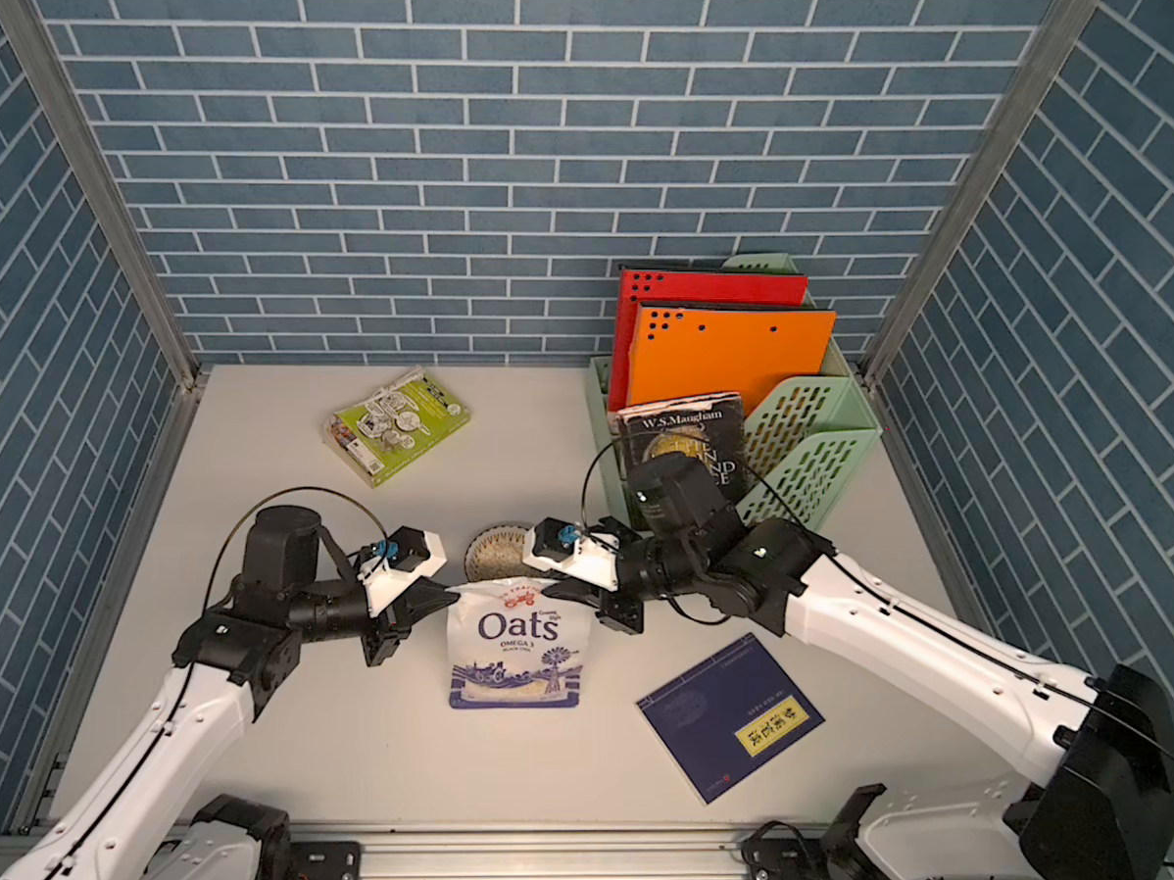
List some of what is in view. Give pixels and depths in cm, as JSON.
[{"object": "green comic paperback book", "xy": [378, 432], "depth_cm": 110.7}, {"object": "orange folder", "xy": [675, 352], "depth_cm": 90.4}, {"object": "red folder", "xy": [638, 288], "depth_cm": 93.5}]
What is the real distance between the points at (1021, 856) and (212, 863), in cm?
59.0
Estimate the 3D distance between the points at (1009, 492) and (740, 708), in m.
0.46
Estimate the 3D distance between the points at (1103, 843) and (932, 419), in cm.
82.3
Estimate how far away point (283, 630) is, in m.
0.62
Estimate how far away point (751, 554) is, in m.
0.57
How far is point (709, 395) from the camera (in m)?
0.89
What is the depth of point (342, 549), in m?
0.65
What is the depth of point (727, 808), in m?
0.81
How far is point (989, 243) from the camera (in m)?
1.00
